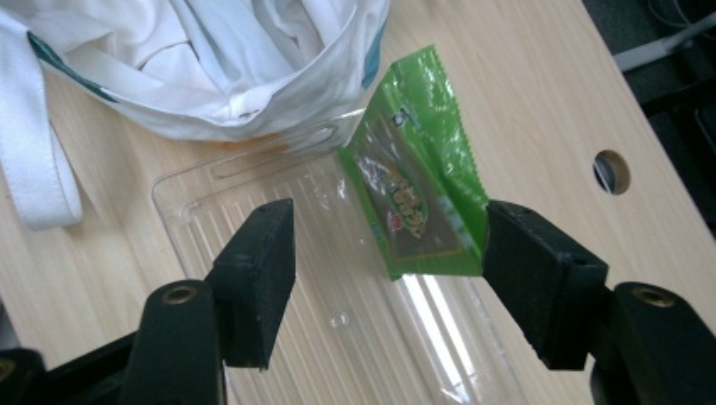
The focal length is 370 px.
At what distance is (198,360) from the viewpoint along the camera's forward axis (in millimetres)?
50

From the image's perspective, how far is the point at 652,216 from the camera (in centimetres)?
38.7

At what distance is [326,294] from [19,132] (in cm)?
21.3

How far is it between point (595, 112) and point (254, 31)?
358 mm

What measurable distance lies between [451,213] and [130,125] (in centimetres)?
24.8

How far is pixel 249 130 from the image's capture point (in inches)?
8.06

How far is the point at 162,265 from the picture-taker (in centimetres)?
26.3

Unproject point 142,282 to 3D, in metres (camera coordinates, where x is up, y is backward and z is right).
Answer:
(-0.057, -0.258, -0.152)

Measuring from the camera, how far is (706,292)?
386mm

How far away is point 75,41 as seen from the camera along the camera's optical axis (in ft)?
0.772

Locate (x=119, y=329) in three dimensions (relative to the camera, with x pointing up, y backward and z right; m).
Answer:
(-0.088, -0.249, -0.163)

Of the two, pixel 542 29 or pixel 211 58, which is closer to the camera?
pixel 211 58

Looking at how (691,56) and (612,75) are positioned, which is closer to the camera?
(612,75)

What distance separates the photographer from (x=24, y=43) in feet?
0.618

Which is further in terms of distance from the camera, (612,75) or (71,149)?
(612,75)

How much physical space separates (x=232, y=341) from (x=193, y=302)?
0.040 ft

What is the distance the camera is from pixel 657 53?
127.7 cm

